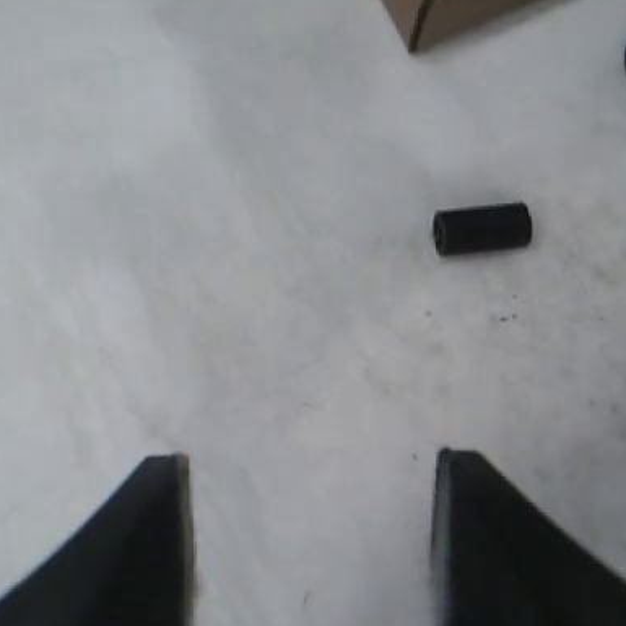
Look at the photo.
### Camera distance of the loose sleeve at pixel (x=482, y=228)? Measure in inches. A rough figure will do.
approx. 12 in

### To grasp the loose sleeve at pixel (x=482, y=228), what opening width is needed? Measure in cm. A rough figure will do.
approx. 2 cm

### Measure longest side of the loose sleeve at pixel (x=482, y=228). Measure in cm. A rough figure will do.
approx. 4 cm

